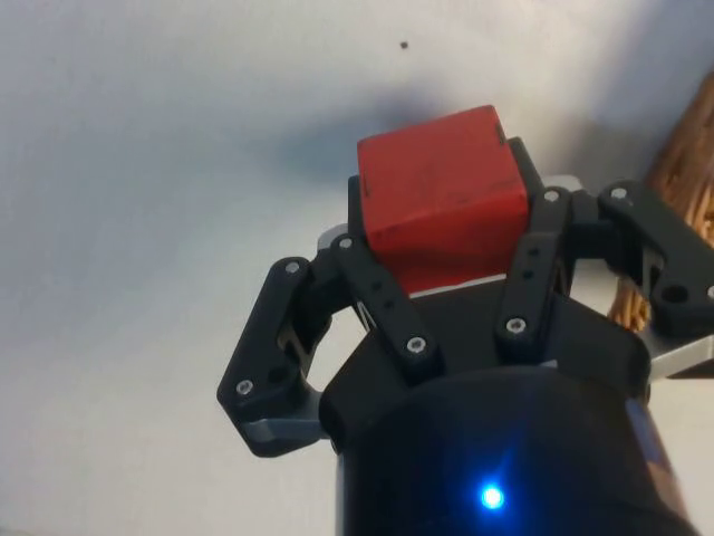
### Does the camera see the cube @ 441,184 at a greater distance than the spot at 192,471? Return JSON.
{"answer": false}

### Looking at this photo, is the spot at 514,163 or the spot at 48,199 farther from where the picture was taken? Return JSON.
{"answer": "spot at 48,199"}

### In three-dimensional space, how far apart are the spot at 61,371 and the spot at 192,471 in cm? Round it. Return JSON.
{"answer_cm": 13}

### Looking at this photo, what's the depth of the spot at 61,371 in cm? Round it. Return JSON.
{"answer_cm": 37}

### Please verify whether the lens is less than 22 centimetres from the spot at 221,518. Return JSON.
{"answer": false}

